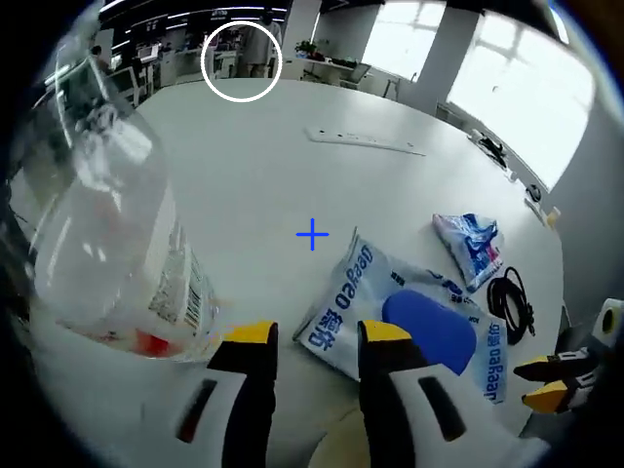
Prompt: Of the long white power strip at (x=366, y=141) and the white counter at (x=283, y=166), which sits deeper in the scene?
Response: the long white power strip

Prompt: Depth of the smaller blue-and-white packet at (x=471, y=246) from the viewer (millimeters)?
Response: around 192 mm

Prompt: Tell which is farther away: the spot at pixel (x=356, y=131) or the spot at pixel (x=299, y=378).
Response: the spot at pixel (x=356, y=131)

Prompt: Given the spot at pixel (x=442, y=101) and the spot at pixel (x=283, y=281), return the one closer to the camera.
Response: the spot at pixel (x=283, y=281)

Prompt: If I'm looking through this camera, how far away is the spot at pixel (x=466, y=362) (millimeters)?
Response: around 119 mm

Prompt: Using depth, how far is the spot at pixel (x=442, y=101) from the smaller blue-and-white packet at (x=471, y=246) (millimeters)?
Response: around 3006 mm

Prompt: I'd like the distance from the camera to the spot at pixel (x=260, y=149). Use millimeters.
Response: around 263 mm

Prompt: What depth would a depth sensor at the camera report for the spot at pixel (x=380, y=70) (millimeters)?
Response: around 2843 mm

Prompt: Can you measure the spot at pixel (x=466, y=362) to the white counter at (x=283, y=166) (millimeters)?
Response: around 296 mm

